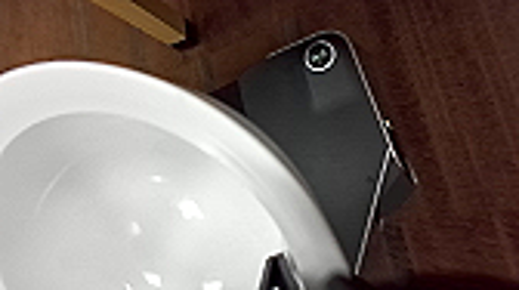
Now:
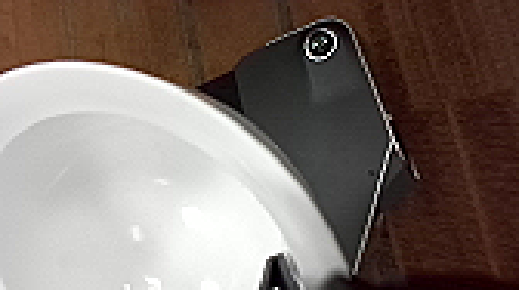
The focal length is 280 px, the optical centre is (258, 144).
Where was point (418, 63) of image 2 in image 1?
[461, 168]
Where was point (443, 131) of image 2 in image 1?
[490, 242]
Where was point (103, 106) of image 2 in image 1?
moved
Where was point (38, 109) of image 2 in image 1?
moved
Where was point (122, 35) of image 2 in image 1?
hidden
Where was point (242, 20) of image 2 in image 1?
hidden
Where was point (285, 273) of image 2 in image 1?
on the gripper
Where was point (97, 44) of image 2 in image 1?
hidden
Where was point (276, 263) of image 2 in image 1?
on the gripper
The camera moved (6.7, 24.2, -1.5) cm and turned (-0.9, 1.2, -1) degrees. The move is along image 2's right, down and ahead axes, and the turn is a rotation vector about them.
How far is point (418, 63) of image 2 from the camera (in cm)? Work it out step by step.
Match in image 1: (461, 168)
Lens distortion: small
With the camera's turn undone = (461, 168) rotated by (0.9, -1.2, 1) degrees = (452, 167)
Shift in y = 167 - 63 = 104 px
Pixels from centre = 167 - 144 = 23 px
Depth = (focal length * move down - pixels from centre * move ahead) / shift = (280 * 24.2 - 23 * (-1.5)) / 104 = (6776 - (-34.5)) / 104 = 6810.5 / 104 = 65.5 cm
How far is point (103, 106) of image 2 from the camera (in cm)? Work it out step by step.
Match in image 1: it moved, so can't triangulate
Depth: about 13.6 cm
